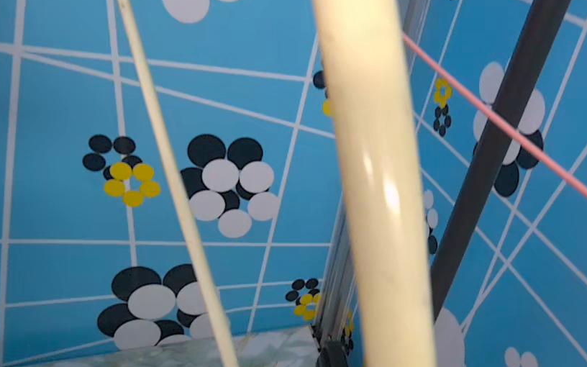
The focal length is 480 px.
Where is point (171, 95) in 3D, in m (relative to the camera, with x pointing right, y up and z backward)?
(-0.120, 0.083, -0.566)

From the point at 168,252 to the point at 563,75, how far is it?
1.640 feet

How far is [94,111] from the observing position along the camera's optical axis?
1.818 feet

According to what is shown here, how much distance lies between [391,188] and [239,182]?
58.2 cm

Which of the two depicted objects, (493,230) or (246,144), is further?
(246,144)

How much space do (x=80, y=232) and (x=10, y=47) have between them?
194 mm

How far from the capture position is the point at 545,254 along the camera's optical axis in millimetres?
373

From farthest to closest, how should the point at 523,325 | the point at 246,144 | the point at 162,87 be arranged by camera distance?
1. the point at 246,144
2. the point at 162,87
3. the point at 523,325

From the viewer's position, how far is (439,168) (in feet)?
1.72

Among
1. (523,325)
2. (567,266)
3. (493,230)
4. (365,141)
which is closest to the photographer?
(365,141)

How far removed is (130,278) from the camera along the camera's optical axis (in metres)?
0.66

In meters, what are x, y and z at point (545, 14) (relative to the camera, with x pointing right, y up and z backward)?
(0.157, 0.098, -0.288)

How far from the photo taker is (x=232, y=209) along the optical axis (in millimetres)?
655

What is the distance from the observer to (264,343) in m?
0.72

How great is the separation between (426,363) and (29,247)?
62.2 cm

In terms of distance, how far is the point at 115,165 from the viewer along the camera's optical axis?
586mm

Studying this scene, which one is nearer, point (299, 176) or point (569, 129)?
point (569, 129)

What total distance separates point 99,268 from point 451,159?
0.44 metres

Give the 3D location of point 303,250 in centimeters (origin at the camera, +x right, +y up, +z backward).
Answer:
(2.1, -9.5, -72.2)

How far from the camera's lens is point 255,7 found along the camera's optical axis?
544mm

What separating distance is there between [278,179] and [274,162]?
0.92 inches

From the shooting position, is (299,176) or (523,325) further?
(299,176)

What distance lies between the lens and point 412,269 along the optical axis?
0.06m
